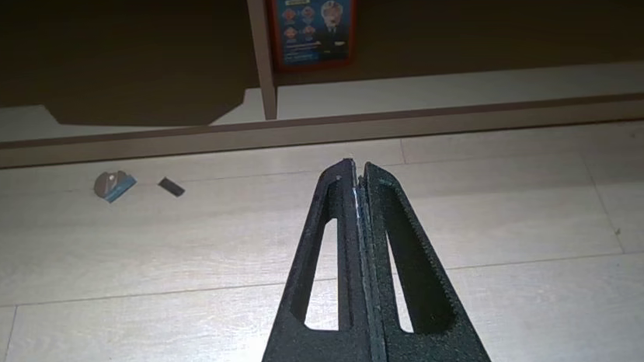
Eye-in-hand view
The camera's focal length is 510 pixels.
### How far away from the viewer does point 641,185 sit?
From the viewpoint of this photo, point 641,185 is 84.0 cm away.

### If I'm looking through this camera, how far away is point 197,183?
The estimated depth of point 197,183 from the camera is 84.2 cm.

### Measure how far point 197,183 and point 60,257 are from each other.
The actual distance between point 197,183 and point 60,257 is close to 24.0 cm.

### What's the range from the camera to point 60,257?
The range from the camera to point 60,257 is 77.2 cm.

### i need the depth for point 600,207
The picture puts point 600,207 at a depth of 81.9 cm.

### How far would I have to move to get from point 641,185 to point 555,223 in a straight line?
The distance of point 641,185 from point 555,223 is about 17.2 cm.

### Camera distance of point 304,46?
The distance between the lens and point 304,46 is 83.3 cm.

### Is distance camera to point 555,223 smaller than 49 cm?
no

